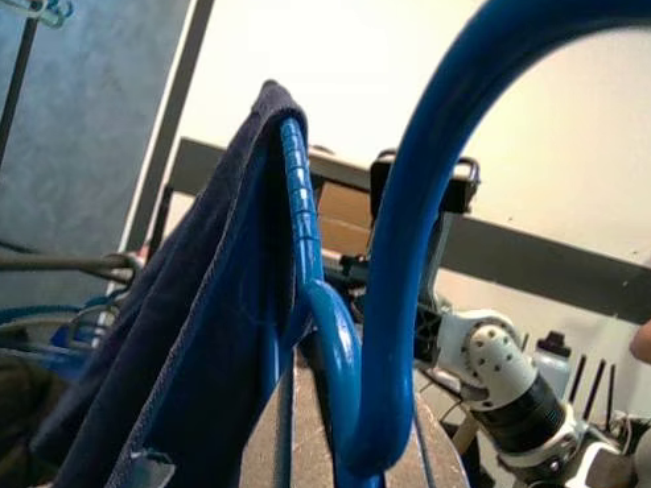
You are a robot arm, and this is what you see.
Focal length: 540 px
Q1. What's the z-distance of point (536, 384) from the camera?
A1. approximately 39 cm

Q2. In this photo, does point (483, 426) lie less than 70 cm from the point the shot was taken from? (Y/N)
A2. Y

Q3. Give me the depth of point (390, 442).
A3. approximately 7 cm

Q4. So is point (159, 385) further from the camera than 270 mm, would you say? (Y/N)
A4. N

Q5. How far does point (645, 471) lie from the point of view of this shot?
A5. approximately 36 cm

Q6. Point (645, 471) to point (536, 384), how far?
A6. approximately 8 cm

